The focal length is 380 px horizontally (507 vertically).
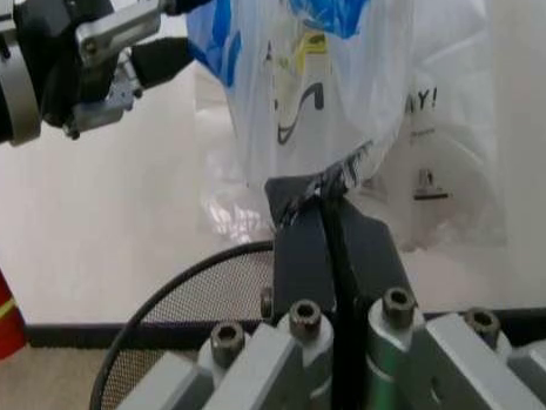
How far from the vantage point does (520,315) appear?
53.0 centimetres

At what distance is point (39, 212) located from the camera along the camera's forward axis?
761 mm

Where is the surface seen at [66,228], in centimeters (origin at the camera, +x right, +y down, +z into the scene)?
(-40.7, 3.5, 75.3)

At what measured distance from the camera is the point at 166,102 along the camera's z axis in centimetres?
58.8

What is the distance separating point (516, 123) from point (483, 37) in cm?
16.1

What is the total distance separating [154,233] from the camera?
2.248 ft

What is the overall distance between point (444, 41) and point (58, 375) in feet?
2.852

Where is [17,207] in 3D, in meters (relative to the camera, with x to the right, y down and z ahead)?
(-0.519, 0.004, 0.776)

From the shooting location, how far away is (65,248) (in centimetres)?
77.5

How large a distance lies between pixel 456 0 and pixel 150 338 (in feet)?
2.282

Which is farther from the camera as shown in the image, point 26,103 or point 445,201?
point 445,201

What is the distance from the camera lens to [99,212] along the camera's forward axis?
710 millimetres

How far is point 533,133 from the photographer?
1.480 ft

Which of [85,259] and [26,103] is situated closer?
[26,103]

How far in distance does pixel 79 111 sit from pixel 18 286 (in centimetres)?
83.8

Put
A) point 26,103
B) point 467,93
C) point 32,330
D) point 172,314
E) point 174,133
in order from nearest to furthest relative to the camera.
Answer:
point 26,103, point 467,93, point 174,133, point 172,314, point 32,330

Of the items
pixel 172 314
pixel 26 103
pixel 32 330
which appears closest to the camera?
pixel 26 103

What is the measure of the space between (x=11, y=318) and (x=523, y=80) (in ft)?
3.568

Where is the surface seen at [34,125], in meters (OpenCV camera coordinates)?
(-0.120, -0.030, 0.194)

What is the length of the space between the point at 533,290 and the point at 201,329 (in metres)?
0.549

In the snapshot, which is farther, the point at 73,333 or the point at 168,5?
the point at 73,333

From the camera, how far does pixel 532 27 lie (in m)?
0.417

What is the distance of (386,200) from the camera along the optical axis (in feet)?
1.467
